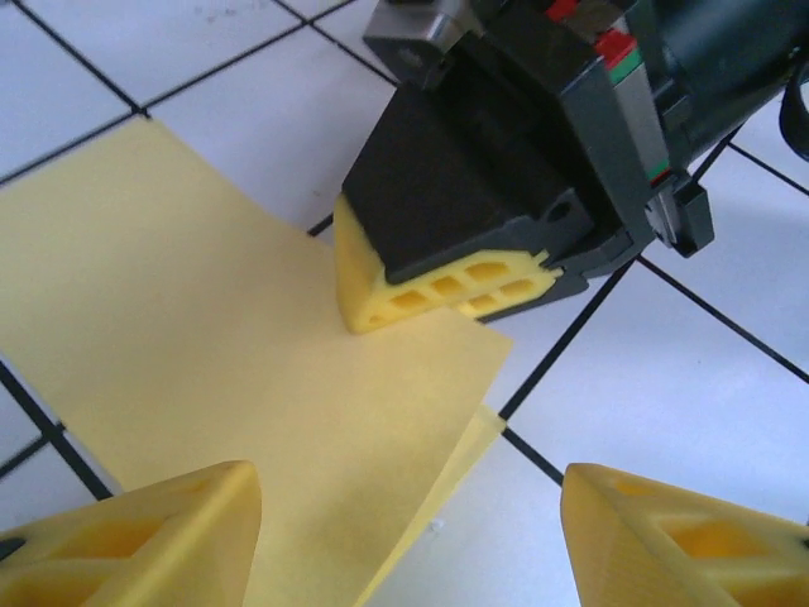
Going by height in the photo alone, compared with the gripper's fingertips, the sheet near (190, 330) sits higher.
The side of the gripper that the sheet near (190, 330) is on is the left.
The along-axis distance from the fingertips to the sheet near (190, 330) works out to 3 inches.
